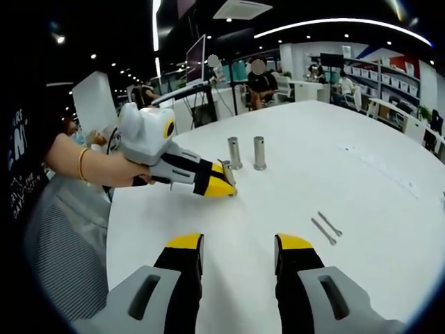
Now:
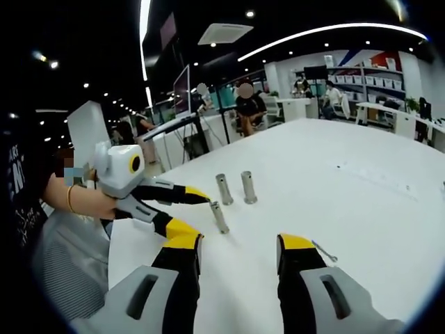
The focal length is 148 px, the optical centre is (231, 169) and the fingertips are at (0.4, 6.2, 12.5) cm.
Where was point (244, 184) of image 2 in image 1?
[255, 149]
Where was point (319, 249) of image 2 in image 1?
[325, 222]
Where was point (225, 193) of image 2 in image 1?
[235, 157]
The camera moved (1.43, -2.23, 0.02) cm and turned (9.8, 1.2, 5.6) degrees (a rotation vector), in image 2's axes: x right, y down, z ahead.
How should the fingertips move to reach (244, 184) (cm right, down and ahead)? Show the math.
Same point in image 1: (255, 149)
Lens distortion: small
Without the rotation = (255, 149) rotated by (-9.8, -1.2, -5.6) degrees = (251, 172)
Shift in y = 172 − 184 = -12 px
Pixels from centre = 172 − 169 = 3 px
Depth = (focal length × move down − pixels from centre × move ahead) / shift = (148 × (-2.23) − 3 × 0.02) / (-12) = (-330.04 − 0.06) / (-12) = -330.1 / (-12) = 27.5 cm
Right of the camera = (x − centre x) × depth / focal length = (244 − 231) × 27.5 / 148 = 2.4 cm
Down from the camera = (y − centre y) × depth / focal length = (184 − 169) × 27.5 / 148 = 2.8 cm
Offset = (right, down, depth) − fingertips = (2.4, 2.8, 27.5) − (0.4, 6.2, 12.5) = (2.0, -3.4, 15.0) cm
Between the fingers? no
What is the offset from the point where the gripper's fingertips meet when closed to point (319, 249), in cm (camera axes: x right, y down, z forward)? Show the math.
Same point in image 1: (325, 222)
Lens distortion: too large to triangulate
Depth ≈ 15.8 cm
Right of the camera ≈ 12.4 cm
Down from the camera ≈ 11.2 cm
Offset = (right, down, depth) − fingertips = (12.4, 11.2, 15.8) − (0.4, 6.2, 12.5) = (12.0, 5.0, 3.3) cm
Between the fingers? no
